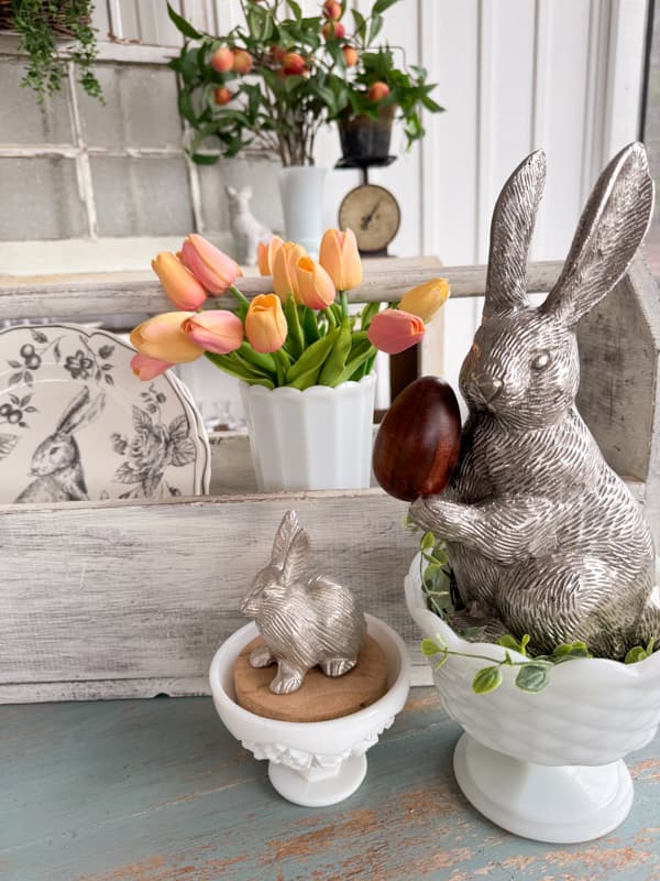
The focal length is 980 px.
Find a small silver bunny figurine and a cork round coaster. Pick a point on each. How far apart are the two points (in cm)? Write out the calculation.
Small silver bunny figurine: pixel (300, 615), depth ≈ 68.1 cm
Cork round coaster: pixel (312, 688), depth ≈ 68.3 cm
Offset across the image ≈ 5.3 cm
Depth offset = 68.3 - 68.1 = 0.2 cm
Distance = √(offset across the image² + depth offset²) = √(5.3² + 0.2²) = 5.3 cm
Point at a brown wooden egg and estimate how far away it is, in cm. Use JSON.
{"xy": [418, 441], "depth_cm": 60.4}
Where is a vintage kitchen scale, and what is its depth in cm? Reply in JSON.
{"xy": [370, 208], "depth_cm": 161.8}
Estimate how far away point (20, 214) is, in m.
1.62
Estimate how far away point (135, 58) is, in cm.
159.6
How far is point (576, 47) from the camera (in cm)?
174.1
